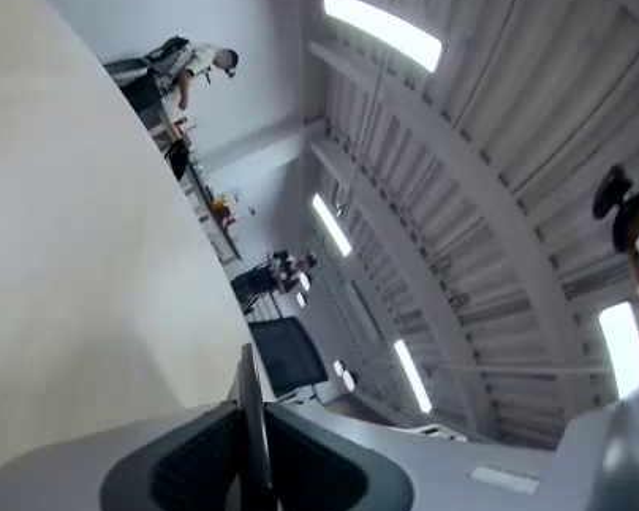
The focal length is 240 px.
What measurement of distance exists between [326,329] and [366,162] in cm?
347.4

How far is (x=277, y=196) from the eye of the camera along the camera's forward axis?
499.8cm

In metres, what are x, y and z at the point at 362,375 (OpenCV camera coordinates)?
(1.061, 2.587, 4.980)

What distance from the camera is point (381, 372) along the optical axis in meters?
5.012

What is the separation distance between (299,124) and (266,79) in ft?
3.531

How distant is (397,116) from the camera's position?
2348 millimetres

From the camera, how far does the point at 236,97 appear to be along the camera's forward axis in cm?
283.6

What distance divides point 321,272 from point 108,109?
5409 millimetres

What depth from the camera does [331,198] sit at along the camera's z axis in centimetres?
514.7

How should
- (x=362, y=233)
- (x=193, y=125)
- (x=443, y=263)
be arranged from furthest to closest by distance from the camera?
(x=362, y=233) > (x=443, y=263) > (x=193, y=125)

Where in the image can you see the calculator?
(252, 418)

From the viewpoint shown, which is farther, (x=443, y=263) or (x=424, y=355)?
(x=424, y=355)

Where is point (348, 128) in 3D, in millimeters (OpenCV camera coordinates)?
(519, -1954, 3664)

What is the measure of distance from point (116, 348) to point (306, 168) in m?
5.029

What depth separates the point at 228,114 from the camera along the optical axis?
2986mm

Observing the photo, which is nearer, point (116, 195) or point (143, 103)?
point (116, 195)

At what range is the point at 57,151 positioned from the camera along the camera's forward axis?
106 millimetres

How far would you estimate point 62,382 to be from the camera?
0.172 ft
